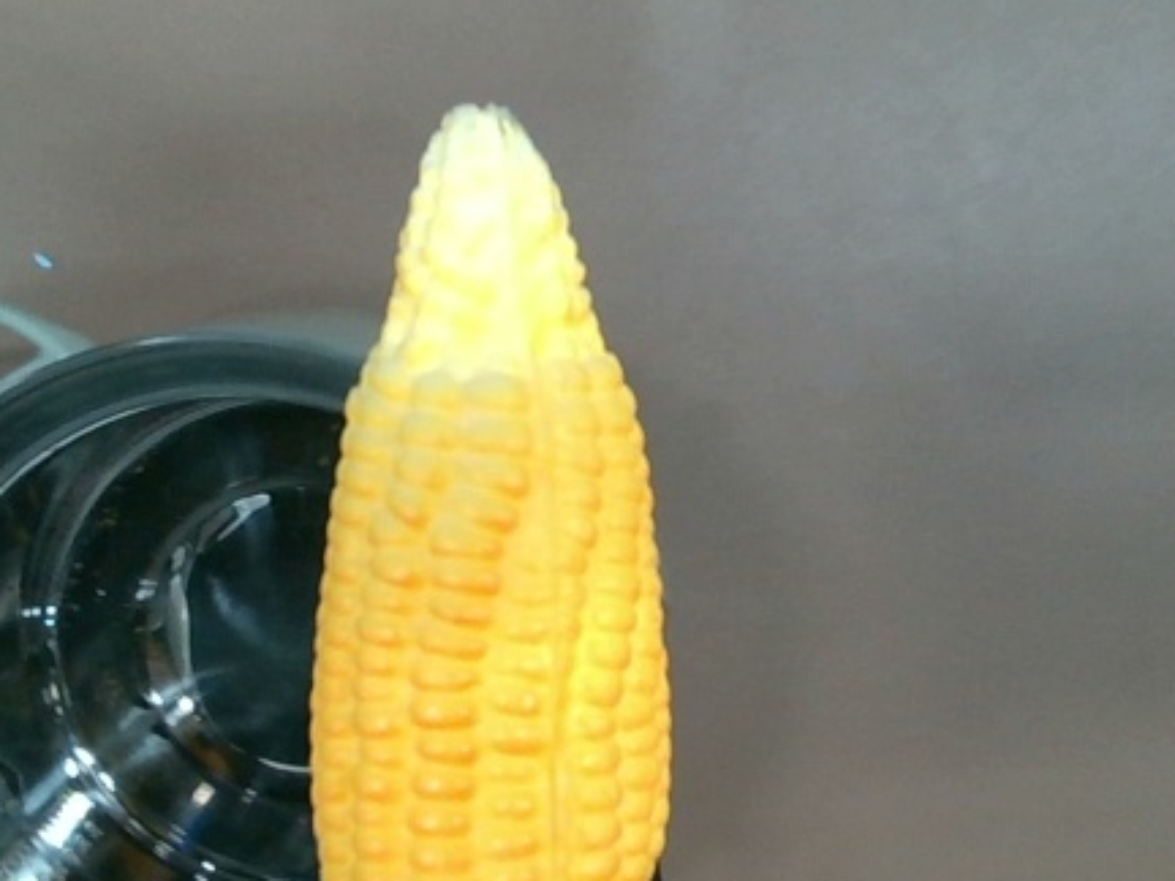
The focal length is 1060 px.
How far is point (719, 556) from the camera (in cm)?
42.6
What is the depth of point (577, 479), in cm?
11.6
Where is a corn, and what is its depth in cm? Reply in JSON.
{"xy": [493, 700], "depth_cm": 11.4}
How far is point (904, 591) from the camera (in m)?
0.429
